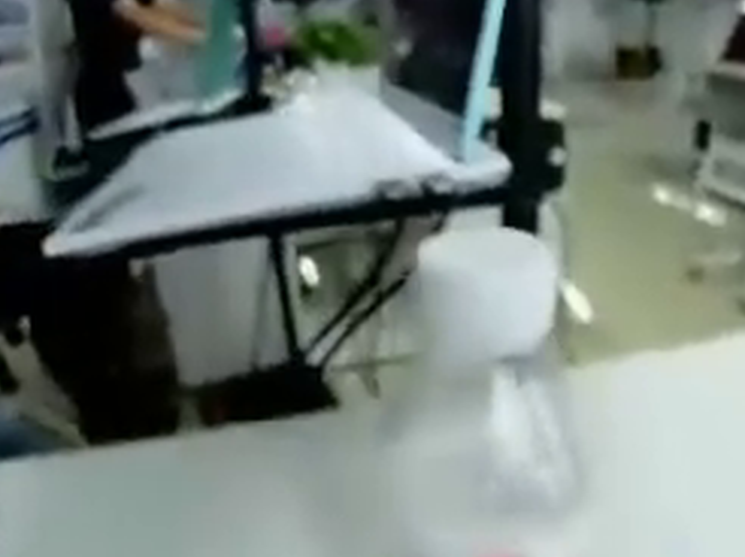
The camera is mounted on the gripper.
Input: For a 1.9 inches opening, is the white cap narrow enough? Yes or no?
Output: yes
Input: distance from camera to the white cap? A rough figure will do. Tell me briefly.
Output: 5 inches or so.
